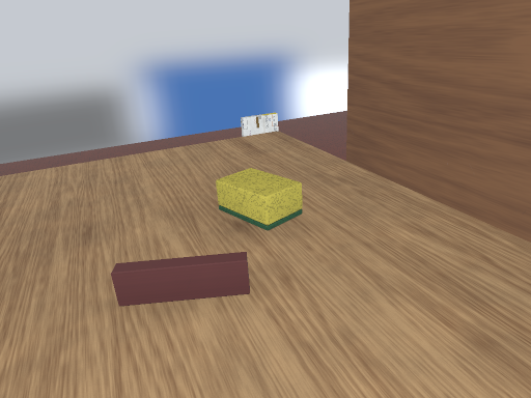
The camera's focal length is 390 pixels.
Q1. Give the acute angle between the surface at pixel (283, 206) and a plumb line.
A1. 0°

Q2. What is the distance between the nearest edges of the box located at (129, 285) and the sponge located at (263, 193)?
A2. 4 in

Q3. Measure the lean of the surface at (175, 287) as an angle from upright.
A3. 0°

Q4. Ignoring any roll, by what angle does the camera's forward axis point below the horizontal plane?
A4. 23°

